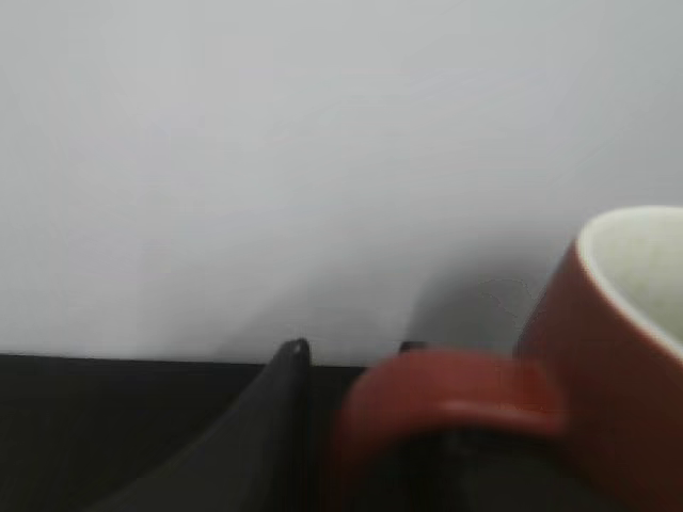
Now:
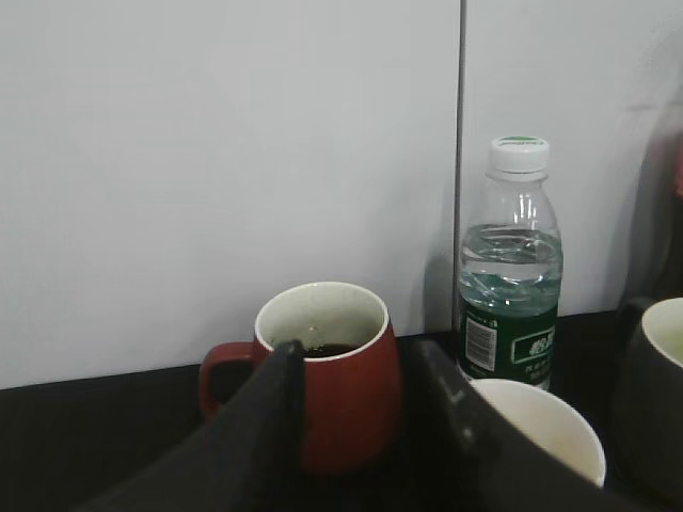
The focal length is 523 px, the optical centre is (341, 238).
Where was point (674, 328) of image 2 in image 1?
out of view
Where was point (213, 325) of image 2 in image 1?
[304, 287]
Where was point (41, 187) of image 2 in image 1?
out of view
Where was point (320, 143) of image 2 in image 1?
out of view
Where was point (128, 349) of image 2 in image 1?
[108, 308]
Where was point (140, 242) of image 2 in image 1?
[164, 40]
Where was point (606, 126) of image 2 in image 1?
out of view
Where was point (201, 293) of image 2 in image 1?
[290, 207]
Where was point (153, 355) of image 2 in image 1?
[160, 331]
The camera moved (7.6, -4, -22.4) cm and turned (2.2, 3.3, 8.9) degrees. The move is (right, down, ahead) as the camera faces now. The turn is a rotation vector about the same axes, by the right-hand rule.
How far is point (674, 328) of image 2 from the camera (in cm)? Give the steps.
Same point in image 1: out of view, so can't triangulate
Depth by eye ≈ 29.0 cm
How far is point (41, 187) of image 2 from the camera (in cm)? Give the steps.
Same point in image 1: out of view, so can't triangulate
Depth by eye ≈ 33.4 cm
